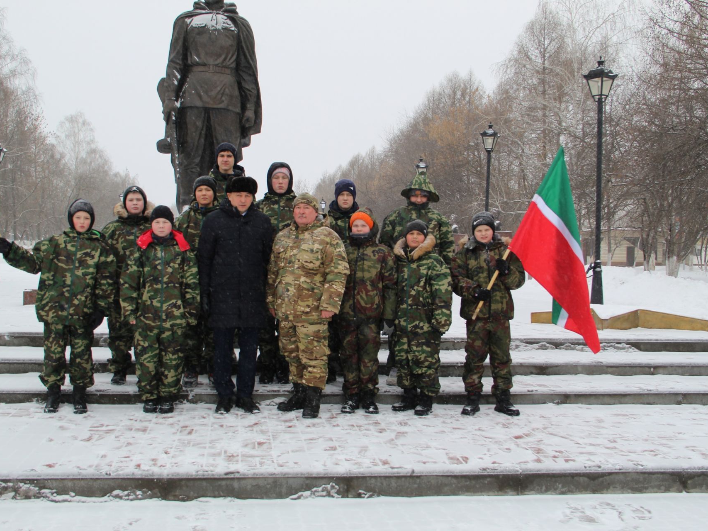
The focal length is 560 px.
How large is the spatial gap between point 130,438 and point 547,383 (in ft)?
13.8

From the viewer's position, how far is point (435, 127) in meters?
36.9

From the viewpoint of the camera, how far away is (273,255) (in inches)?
194

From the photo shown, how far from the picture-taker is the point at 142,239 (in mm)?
4850

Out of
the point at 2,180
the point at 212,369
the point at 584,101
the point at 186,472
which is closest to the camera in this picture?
the point at 186,472

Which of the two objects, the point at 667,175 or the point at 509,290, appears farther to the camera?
the point at 667,175

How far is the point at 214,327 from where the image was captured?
4787mm

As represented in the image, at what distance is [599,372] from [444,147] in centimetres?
3142

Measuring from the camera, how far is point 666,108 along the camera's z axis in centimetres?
1814

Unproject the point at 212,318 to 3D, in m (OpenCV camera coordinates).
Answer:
(-1.22, 0.46, 4.77)

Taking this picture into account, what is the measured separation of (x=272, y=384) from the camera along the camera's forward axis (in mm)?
5557

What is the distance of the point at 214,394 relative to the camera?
16.9ft

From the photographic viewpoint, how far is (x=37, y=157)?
133 feet

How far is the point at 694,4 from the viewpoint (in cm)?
1767

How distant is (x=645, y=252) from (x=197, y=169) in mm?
24850

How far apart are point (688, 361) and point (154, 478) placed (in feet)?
20.8

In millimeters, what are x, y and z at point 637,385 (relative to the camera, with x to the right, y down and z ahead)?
(3089, 1308, 6083)

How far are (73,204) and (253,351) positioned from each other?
211 centimetres

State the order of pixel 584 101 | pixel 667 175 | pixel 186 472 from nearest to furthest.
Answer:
1. pixel 186 472
2. pixel 667 175
3. pixel 584 101

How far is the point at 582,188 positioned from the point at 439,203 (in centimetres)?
1357

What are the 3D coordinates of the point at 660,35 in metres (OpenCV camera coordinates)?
(10.49, -7.88, 19.11)

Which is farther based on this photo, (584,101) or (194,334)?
(584,101)

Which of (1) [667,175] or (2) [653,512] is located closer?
(2) [653,512]
